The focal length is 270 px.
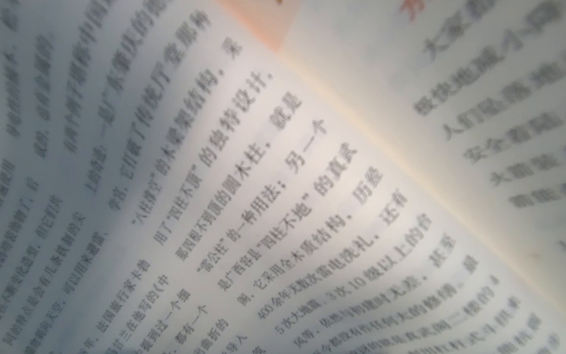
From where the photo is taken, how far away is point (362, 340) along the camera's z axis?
0.290 ft

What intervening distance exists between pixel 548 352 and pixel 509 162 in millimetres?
63

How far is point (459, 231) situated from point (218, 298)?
0.075 meters

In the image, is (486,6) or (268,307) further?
(268,307)

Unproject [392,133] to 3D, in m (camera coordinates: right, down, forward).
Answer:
(0.028, -0.010, 0.074)

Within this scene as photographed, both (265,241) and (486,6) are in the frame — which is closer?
(486,6)

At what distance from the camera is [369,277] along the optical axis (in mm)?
79

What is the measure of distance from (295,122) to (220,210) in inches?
1.24

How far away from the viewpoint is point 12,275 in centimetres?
8.1

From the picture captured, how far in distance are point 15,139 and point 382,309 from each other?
0.120 metres

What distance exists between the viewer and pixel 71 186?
3.08 inches

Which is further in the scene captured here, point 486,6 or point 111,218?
point 111,218

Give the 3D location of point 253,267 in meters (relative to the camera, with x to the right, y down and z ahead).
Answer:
(-0.009, 0.026, 0.082)

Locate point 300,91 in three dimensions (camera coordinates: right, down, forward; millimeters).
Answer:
(4, -20, 70)

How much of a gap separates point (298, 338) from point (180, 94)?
0.080 meters

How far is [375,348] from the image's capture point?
0.292 ft

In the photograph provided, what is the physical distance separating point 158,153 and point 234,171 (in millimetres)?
21

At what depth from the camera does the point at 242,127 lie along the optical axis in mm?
70

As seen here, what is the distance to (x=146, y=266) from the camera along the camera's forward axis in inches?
3.21

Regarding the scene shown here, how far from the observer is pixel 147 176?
0.244 ft

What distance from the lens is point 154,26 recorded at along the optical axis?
2.52 inches
